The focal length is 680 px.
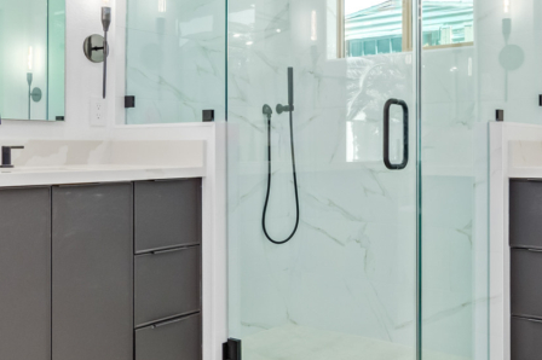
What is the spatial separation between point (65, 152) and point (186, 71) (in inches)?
23.5

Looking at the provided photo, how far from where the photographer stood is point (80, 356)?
234 centimetres

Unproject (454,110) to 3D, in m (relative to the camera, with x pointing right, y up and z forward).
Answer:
(0.65, 0.25, 2.33)

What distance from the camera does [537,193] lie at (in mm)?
2527

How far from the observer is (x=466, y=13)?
2.32 metres

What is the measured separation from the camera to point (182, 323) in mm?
2676

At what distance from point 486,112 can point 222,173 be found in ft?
3.47

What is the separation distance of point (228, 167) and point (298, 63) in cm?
51

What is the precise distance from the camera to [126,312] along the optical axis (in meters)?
2.47

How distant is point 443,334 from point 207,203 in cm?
102

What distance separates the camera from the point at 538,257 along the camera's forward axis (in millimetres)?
2541

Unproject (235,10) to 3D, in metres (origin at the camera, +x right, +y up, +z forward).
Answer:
(-0.14, 0.68, 2.68)

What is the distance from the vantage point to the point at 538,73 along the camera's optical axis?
287 cm

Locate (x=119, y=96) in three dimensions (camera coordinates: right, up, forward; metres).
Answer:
(-0.67, 0.38, 3.09)

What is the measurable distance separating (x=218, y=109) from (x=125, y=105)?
1.85 feet

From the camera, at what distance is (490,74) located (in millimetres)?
2490

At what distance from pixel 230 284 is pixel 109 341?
1.74 ft

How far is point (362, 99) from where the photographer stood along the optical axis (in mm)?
2428
